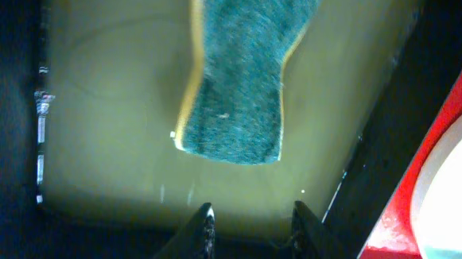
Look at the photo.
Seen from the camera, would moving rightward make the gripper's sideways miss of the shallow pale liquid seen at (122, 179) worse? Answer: yes
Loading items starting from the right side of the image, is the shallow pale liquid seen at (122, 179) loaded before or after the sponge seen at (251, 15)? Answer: after
